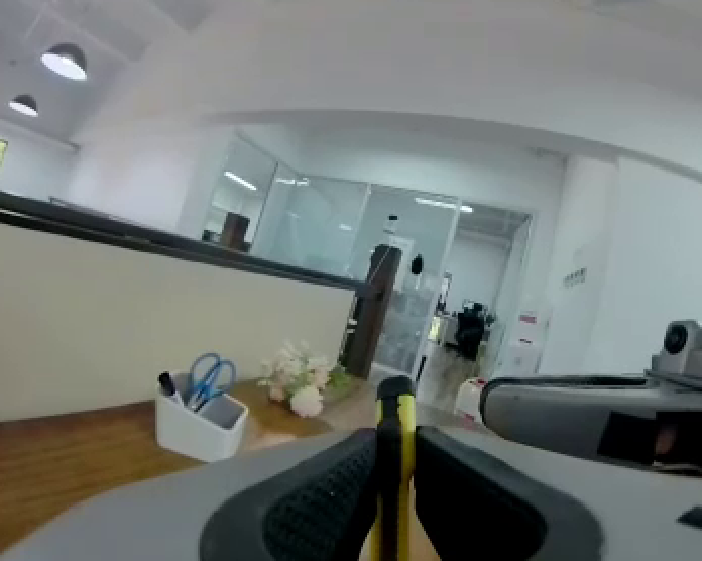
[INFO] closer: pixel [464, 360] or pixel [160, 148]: Pixel [160, 148]
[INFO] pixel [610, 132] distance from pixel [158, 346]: 2.24 metres
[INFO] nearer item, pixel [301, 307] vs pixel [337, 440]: Pixel [337, 440]
